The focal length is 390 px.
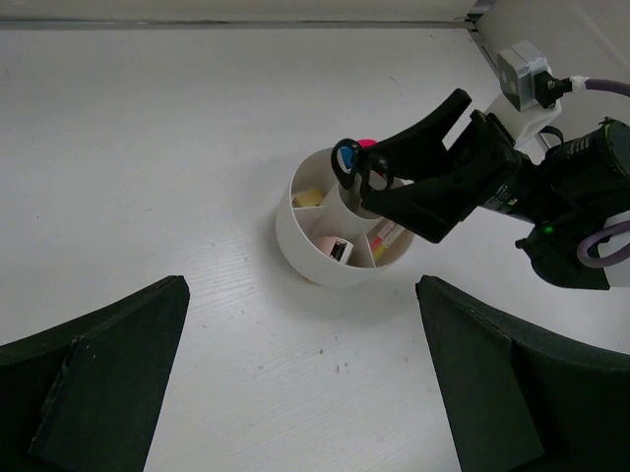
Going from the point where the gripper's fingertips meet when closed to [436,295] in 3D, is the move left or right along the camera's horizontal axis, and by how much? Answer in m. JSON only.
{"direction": "right", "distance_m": 0.046}

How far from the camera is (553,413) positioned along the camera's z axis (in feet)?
0.217

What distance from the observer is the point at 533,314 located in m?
0.560

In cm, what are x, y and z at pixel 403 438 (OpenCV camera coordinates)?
(9.5, 22.0, 42.7)

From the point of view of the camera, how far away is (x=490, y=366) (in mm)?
90

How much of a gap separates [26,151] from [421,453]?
547 millimetres

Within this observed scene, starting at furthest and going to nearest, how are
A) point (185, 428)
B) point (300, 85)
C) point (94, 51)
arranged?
point (300, 85), point (94, 51), point (185, 428)

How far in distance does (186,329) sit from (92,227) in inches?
5.84

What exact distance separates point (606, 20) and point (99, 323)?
897mm

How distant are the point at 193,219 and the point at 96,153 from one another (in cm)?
13.3

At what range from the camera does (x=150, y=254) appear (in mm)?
414

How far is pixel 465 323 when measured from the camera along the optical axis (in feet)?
0.343

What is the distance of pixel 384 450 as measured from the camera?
0.415 metres

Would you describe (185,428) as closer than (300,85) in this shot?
Yes

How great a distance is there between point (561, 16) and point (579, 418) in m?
0.912

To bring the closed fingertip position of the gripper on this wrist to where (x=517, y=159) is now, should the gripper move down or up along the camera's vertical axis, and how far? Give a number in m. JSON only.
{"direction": "up", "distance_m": 0.079}

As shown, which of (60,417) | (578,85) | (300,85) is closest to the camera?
(60,417)

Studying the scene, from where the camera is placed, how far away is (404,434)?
1.409 ft

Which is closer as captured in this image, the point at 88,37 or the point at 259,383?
the point at 259,383

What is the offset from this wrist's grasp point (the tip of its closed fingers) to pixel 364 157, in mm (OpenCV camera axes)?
(51, -96, 218)

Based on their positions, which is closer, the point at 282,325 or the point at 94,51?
the point at 282,325

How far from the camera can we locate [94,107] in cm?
45.8

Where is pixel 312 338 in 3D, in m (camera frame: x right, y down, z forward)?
(-0.006, 0.110, 0.438)

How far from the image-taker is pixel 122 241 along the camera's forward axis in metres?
0.410

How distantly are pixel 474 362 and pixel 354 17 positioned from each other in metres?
0.732

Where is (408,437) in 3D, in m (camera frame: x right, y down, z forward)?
(0.101, 0.220, 0.430)

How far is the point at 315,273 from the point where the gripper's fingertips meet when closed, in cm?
27.8
